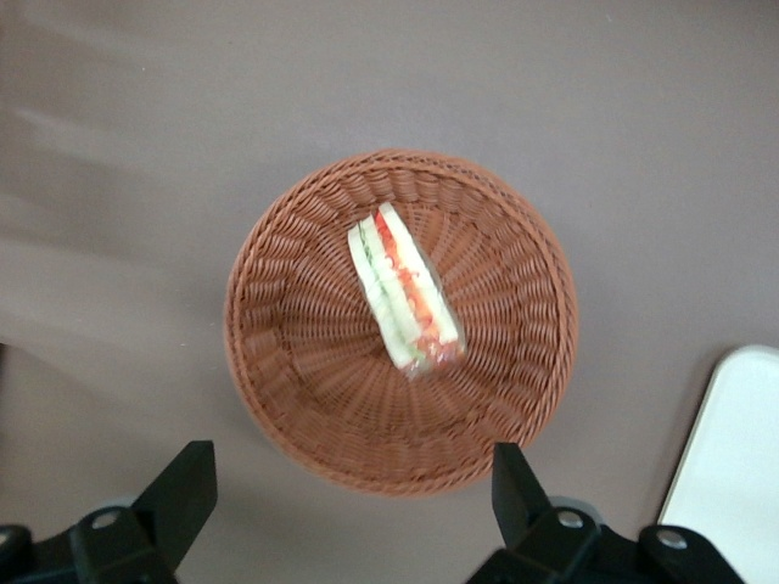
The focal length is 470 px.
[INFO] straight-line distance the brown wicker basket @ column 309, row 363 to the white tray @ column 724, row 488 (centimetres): 42
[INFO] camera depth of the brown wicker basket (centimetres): 44
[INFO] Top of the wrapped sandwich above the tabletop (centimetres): 13
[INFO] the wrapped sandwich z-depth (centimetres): 32
